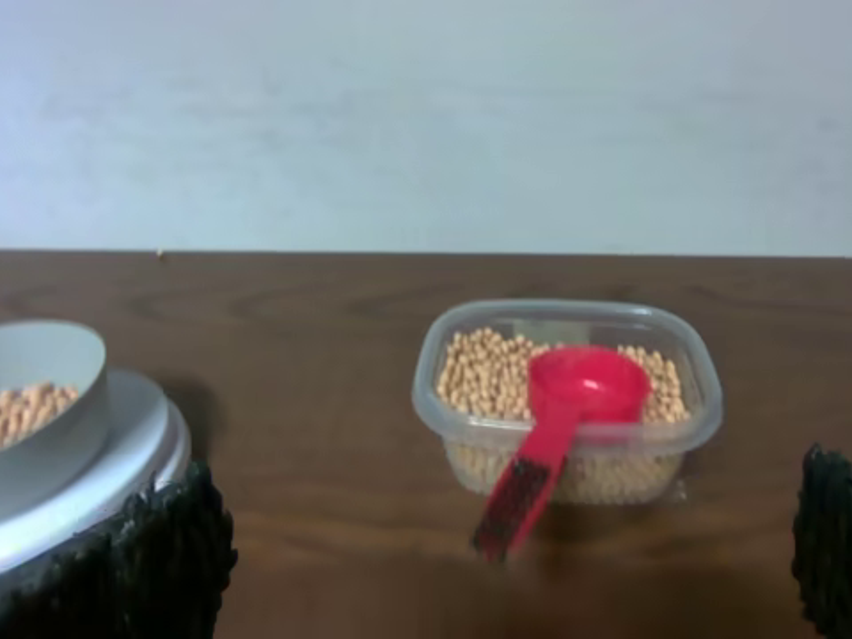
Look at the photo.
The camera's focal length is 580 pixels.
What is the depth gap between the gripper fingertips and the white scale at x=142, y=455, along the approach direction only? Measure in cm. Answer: The approach depth from the fingertips to the white scale at x=142, y=455 is about 17.2 centimeters.
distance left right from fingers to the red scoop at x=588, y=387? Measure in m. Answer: The lateral offset of the red scoop at x=588, y=387 from the gripper fingertips is 0.050 meters to the right.
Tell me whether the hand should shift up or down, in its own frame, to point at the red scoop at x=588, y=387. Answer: In the tool frame, the vertical direction toward the red scoop at x=588, y=387 is down.
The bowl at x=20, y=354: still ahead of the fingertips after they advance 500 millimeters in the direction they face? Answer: No
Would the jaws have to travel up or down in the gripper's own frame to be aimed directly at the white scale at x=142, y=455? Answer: To aim directly at the white scale at x=142, y=455, the end effector must shift, in its own frame, down.
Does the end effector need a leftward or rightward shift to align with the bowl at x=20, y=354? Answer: In this image, the bowl at x=20, y=354 sits on the gripper's left.
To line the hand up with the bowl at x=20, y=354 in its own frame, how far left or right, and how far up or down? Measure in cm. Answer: In the gripper frame, pointing the fingers straight at the bowl at x=20, y=354 calls for a shift of 27.1 centimeters to the left and 8.2 centimeters down.
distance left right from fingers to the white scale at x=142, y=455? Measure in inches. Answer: I need to move sideways to line up with the white scale at x=142, y=455, and the move is 7.5 inches to the left.
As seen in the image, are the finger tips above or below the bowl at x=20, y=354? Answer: The finger tips appear below the bowl at x=20, y=354 in the image.
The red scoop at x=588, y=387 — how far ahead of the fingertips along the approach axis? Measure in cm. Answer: Measured along the approach axis, the fingertips are short of the red scoop at x=588, y=387 by 21.1 centimeters.
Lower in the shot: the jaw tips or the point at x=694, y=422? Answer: In the shot, the jaw tips appear lower than the point at x=694, y=422.
